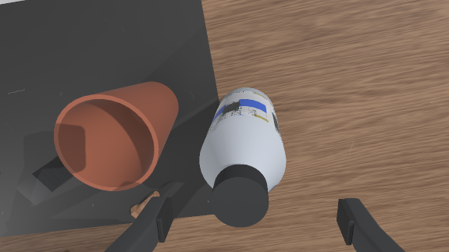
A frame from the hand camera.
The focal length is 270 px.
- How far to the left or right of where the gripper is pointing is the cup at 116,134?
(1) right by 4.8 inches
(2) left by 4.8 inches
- (2) left by 4.8 inches
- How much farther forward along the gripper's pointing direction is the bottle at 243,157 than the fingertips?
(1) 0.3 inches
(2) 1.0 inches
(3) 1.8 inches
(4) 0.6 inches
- (2) 1.0 inches
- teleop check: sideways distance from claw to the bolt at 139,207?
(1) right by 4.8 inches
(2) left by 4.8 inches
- (2) left by 4.8 inches
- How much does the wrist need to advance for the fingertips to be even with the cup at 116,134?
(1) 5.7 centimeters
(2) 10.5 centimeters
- (2) 10.5 centimeters
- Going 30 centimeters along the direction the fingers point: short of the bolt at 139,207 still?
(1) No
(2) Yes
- (1) No
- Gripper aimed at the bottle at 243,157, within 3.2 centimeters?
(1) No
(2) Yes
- (2) Yes
